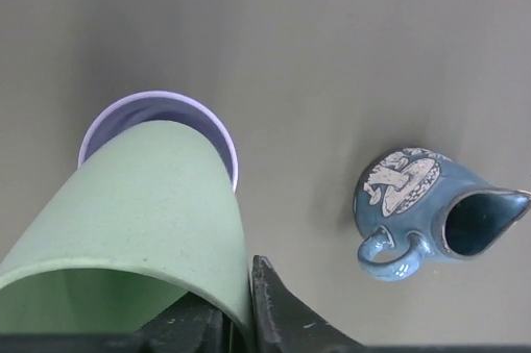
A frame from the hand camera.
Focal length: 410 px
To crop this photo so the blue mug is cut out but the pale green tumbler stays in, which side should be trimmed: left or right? right
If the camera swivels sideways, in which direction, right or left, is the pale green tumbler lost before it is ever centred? right
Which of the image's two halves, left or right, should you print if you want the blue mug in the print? right
